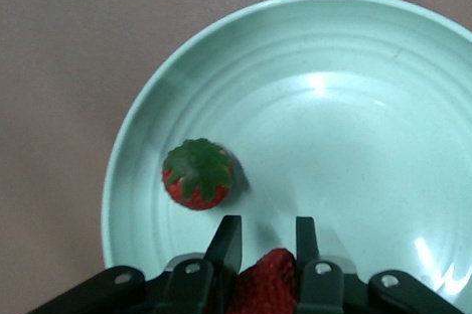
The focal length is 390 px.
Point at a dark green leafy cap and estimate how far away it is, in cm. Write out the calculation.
Location: (199, 174)
Edges: (170, 171), (228, 167)
Span in the image = sqrt((228 - 170)**2 + (171 - 167)**2) = 58 px
Actual span ~ 2.5 cm
Distance = focal length * actual span / span in the image = 390 * 2.5 / 58 = 16.8 cm
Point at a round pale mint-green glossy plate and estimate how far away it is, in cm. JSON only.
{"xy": [450, 143], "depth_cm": 17.4}
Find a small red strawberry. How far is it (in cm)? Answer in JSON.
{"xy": [264, 294], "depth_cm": 13.3}
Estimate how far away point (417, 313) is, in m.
0.097
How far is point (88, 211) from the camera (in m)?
0.205
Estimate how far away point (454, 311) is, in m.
0.098
